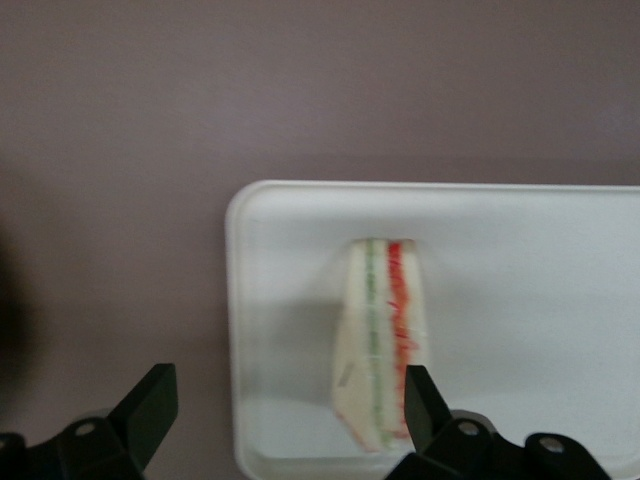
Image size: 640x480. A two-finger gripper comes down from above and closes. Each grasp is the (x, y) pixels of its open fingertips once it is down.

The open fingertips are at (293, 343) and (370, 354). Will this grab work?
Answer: No

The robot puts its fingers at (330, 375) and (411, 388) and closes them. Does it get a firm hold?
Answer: Yes

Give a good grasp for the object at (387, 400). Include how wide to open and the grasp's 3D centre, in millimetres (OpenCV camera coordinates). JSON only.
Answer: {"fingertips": [[321, 352], [419, 357]], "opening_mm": 72, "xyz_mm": [35, 80, 282]}

